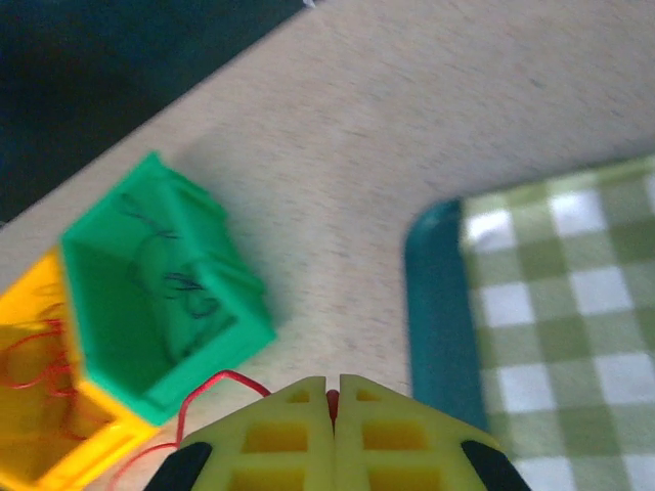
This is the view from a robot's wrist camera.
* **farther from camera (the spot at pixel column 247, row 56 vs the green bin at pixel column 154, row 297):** the spot at pixel column 247, row 56
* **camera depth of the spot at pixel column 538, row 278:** 23.9cm
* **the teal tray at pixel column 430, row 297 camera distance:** 26.8cm
